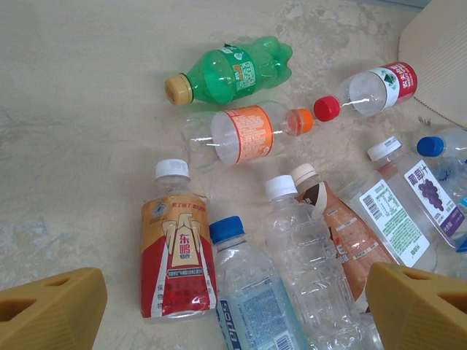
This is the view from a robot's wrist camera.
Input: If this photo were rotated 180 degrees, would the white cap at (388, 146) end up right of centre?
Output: no
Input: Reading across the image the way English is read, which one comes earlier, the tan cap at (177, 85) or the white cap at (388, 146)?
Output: the tan cap
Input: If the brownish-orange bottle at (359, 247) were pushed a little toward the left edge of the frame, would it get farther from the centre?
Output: no
